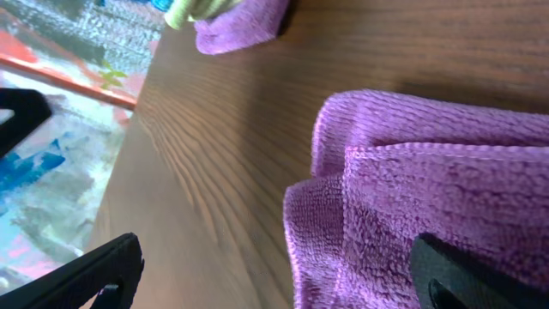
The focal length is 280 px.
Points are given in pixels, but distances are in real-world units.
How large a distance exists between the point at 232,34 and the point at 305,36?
92mm

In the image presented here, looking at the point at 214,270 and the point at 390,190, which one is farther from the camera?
the point at 214,270

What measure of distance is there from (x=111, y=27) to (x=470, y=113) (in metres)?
0.91

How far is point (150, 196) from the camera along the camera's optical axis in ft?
1.27

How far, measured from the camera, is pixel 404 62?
13.8 centimetres

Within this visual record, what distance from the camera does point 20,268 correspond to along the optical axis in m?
0.86

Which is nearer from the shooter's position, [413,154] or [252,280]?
[413,154]

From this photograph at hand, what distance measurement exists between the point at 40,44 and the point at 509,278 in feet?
3.23

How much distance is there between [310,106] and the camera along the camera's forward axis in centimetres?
18.2

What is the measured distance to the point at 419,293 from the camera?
91mm

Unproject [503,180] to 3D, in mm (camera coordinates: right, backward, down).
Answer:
(62, -74, 7)

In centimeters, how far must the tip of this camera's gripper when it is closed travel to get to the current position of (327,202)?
2.9

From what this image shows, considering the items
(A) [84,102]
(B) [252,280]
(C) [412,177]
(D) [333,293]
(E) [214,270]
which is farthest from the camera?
(A) [84,102]

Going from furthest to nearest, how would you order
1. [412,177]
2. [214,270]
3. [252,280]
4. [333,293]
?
[214,270] > [252,280] > [333,293] > [412,177]

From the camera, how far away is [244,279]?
189 millimetres

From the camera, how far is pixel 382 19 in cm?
15.5

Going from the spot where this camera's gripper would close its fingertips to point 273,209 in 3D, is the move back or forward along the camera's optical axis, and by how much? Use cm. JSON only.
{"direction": "forward", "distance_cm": 9.0}

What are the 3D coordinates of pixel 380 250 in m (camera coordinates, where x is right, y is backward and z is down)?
(0.037, -0.095, 0.033)

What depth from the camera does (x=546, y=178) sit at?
69 mm

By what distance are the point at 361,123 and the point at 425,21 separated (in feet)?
0.24

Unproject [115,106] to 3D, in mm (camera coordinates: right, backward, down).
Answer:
(-471, -833, -142)

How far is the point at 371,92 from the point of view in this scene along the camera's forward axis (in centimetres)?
10.5

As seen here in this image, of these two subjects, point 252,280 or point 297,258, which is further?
point 252,280

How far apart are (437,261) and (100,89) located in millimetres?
933

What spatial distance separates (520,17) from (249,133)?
173 mm

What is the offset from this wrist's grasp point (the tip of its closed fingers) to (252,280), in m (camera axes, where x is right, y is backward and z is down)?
(-0.012, -0.088, 0.049)

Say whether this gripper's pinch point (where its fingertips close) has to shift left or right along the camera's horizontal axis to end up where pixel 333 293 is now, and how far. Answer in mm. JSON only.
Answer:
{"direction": "right", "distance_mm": 24}
